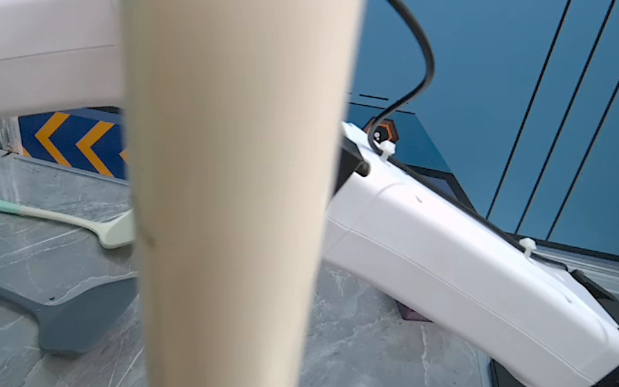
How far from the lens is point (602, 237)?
0.66 meters

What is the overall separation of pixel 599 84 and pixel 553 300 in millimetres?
382

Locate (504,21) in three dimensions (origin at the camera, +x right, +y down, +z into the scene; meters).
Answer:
(0.203, -0.176, 0.559)

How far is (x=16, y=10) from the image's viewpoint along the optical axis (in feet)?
0.56

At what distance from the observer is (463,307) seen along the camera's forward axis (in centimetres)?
27.2

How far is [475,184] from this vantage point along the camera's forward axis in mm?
647

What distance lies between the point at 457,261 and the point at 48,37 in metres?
0.22

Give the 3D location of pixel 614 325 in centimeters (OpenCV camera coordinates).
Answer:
(17.0, 7.1, 30.9)

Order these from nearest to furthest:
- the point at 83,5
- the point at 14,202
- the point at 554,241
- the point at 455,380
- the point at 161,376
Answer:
the point at 161,376, the point at 83,5, the point at 455,380, the point at 14,202, the point at 554,241

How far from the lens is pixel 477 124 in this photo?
2.010 feet

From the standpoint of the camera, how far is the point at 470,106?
60.5cm

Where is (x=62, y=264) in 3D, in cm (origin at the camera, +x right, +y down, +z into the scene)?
(-27.7, 7.5, 47.7)

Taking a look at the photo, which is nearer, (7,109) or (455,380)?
(7,109)

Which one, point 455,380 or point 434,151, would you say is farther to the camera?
point 434,151

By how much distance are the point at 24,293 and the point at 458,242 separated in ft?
1.35

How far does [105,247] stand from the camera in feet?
1.68

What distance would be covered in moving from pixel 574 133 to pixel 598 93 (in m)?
0.05

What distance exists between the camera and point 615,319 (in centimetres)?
31.8

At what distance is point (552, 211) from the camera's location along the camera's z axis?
648 mm

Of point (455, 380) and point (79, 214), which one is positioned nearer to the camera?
point (455, 380)

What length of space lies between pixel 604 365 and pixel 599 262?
1.351 ft

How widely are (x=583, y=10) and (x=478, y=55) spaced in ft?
0.33

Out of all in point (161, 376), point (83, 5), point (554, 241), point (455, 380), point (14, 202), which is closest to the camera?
point (161, 376)
